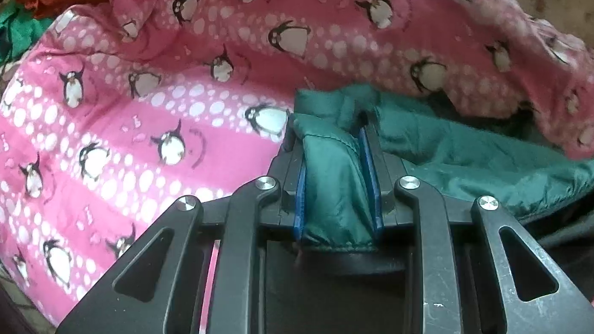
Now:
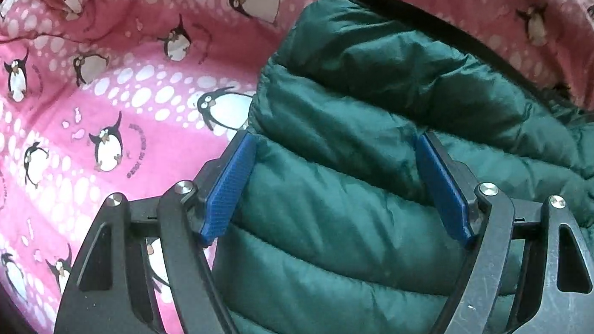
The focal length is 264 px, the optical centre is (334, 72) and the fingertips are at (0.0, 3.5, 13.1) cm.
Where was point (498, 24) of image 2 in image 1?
[470, 56]
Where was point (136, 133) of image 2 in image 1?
[197, 136]
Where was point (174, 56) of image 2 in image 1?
[220, 78]
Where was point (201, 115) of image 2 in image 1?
[249, 123]
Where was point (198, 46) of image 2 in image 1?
[240, 71]
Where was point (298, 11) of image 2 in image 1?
[321, 48]
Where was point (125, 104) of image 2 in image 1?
[183, 114]
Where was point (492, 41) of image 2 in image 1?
[465, 69]
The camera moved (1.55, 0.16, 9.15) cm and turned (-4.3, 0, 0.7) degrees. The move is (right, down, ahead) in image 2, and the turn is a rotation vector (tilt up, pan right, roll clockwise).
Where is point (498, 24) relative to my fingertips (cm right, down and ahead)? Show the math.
In image 1: (470, 56)
Lens distortion: too large to triangulate
Estimated depth ≈ 22.8 cm
Right of the camera ≈ 16.7 cm
Down from the camera ≈ -4.9 cm
Offset = (right, down, depth) - fingertips = (16.7, -4.9, 22.8) - (0.0, 3.5, 13.1) = (16.7, -8.4, 9.7) cm
If I closed now, would that point be between the fingertips? no
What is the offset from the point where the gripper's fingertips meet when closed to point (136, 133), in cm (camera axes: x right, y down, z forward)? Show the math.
In image 1: (197, 136)
Lens distortion: too large to triangulate
Estimated depth ≈ 17.4 cm
Right of the camera ≈ -16.9 cm
Down from the camera ≈ 5.2 cm
Offset = (right, down, depth) - fingertips = (-16.9, 5.2, 17.4) - (0.0, 3.5, 13.1) = (-16.9, 1.7, 4.3) cm
If I closed now, would that point be between the fingertips? no
